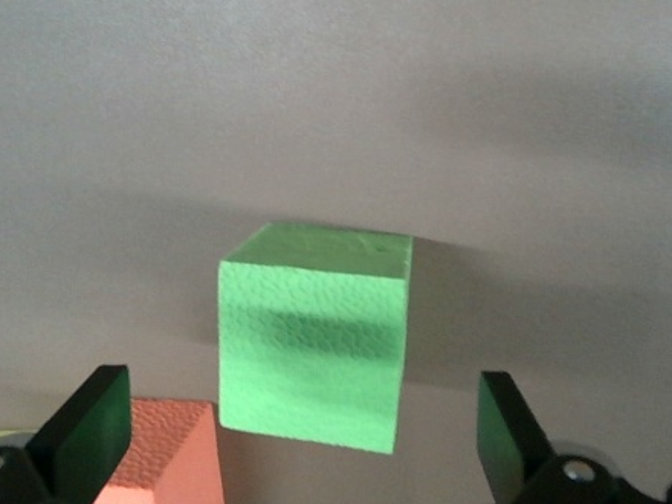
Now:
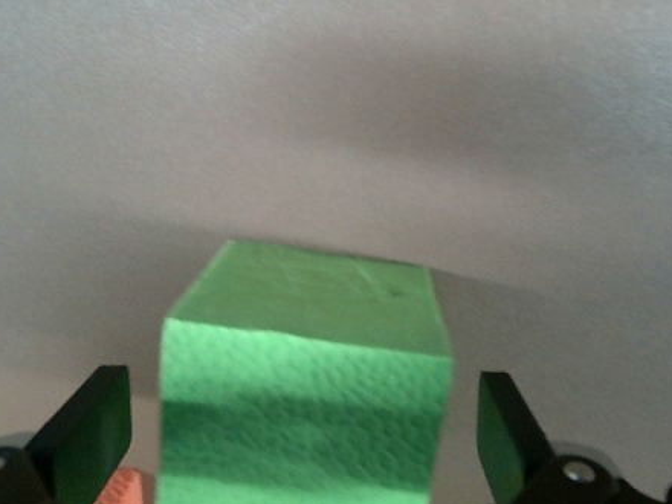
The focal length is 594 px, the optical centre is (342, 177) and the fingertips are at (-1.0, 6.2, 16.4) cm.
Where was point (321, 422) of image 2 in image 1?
[322, 328]
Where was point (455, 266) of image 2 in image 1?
[434, 234]
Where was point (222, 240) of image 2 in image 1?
[262, 222]
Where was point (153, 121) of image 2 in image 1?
[210, 139]
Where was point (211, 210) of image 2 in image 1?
[253, 200]
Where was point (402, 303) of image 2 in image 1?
[384, 254]
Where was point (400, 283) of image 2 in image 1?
[387, 244]
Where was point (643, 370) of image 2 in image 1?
[582, 311]
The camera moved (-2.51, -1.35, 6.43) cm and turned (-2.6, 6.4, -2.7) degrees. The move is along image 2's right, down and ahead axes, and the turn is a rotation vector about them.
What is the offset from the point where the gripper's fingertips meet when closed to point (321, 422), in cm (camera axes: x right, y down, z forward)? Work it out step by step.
Same point in image 1: (322, 328)
Lens distortion: small
With the camera's turn undone = (322, 328) rotated by (2.6, -6.4, 2.7) degrees = (249, 298)
Disparity in y = 298 - 422 = -124 px
Pixels from centre = 298 - 177 = 121 px
Depth = (focal length × move down - pixels from centre × move ahead) / disparity = (594 × (-1.35) - 121 × 6.43) / (-124) = (-801.9 - 778.03) / (-124) = -1579.93 / (-124) = 12.7 cm
Right of the camera = (x - centre x) × depth / focal length = (321 - 342) × 12.7 / 594 = -0.4 cm
Down from the camera = (y - centre y) × depth / focal length = (422 - 177) × 12.7 / 594 = 5.2 cm
From the fingertips = (right, down, depth) - fingertips = (-0.4, 5.2, 12.7) - (-1.0, 6.2, 16.4) = (0.6, -1.0, -3.7) cm
Between the fingers? maybe
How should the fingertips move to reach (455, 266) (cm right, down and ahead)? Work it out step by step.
Same point in image 1: (434, 234)
Lens distortion: small
With the camera's turn undone = (434, 234) rotated by (2.6, -6.4, 2.7) degrees = (365, 209)
Disparity in x = 365 - 455 = -90 px
Pixels from centre = 365 - 342 = 23 px
Depth = (focal length × move right - pixels from centre × move ahead) / disparity = (594 × (-2.51) - 23 × 6.43) / (-90) = (-1490.94 - 147.89) / (-90) = -1638.83 / (-90) = 18.2 cm
Right of the camera = (x - centre x) × depth / focal length = (455 - 342) × 18.2 / 594 = 3.5 cm
Down from the camera = (y - centre y) × depth / focal length = (266 - 177) × 18.2 / 594 = 2.7 cm
From the fingertips = (right, down, depth) - fingertips = (3.5, 2.7, 18.2) - (-1.0, 6.2, 16.4) = (4.5, -3.5, 1.8) cm
Between the fingers? no
